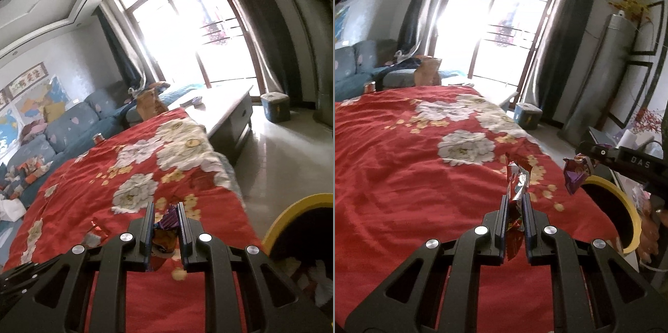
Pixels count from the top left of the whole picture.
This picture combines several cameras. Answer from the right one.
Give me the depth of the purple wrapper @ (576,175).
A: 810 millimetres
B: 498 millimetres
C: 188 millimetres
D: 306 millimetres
C: 188 millimetres
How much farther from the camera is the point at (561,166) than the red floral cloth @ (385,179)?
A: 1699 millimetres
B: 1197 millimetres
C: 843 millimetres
B: 1197 millimetres
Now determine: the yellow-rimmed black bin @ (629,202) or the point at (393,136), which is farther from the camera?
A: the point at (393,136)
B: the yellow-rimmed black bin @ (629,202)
B: the yellow-rimmed black bin @ (629,202)
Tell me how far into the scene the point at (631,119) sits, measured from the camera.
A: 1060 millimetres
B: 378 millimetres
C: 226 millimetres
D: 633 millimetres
A: 1060 millimetres
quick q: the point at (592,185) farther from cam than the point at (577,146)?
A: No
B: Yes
A: No
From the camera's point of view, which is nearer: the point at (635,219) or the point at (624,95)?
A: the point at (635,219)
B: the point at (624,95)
A: the point at (635,219)
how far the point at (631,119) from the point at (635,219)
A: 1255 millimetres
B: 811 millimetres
A: 1255 millimetres
